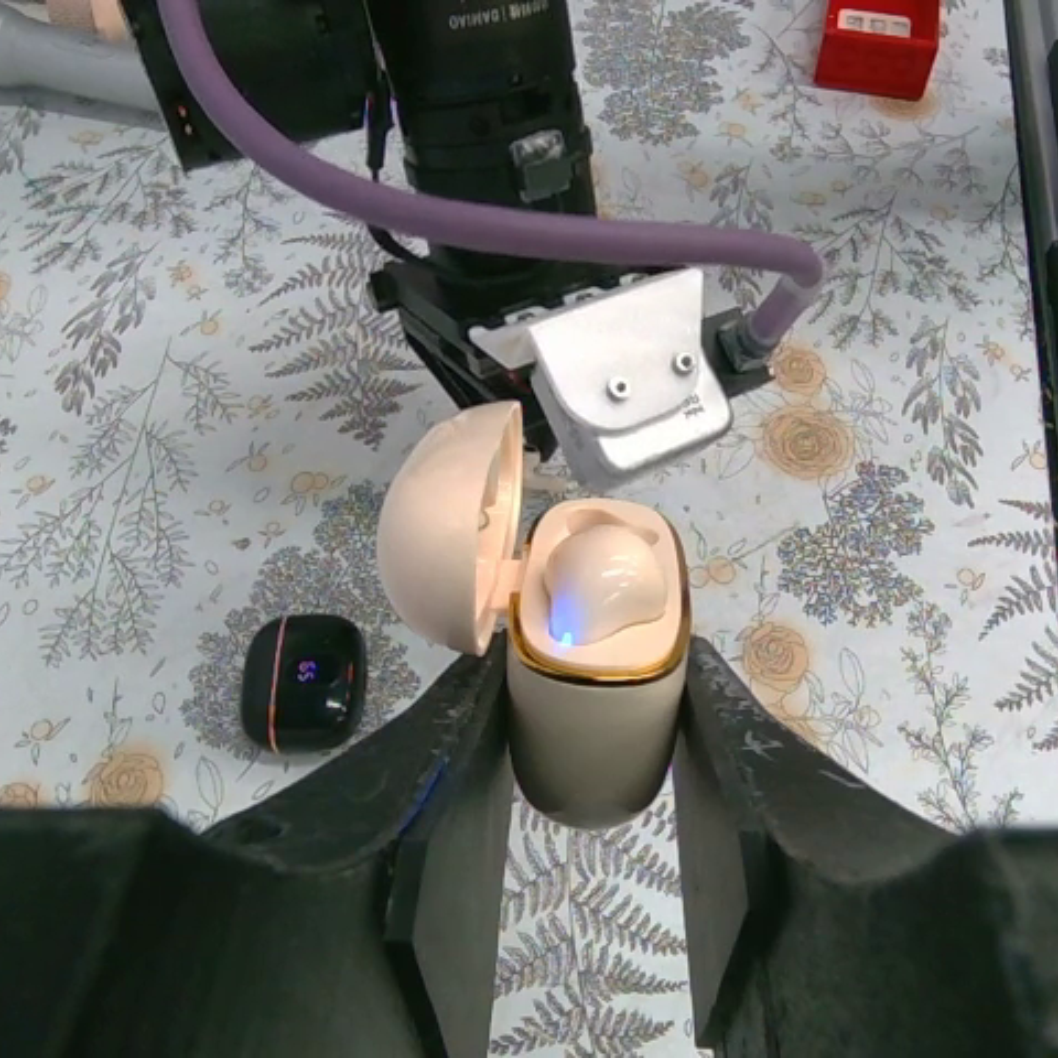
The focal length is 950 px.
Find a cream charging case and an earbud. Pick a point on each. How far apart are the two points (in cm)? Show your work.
Cream charging case: pixel (598, 688), depth: about 10.8 cm
Earbud: pixel (605, 578), depth: about 11.3 cm
Offset in the image plane: about 1.2 cm
Depth offset = 11.3 - 10.8 = 0.5 cm
Distance = sqrt(offset in the image plane^2 + depth offset^2) = sqrt(1.2^2 + 0.5^2) = 1.3 cm
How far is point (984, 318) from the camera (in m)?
0.466
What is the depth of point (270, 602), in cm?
38.6
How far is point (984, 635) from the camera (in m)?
0.380
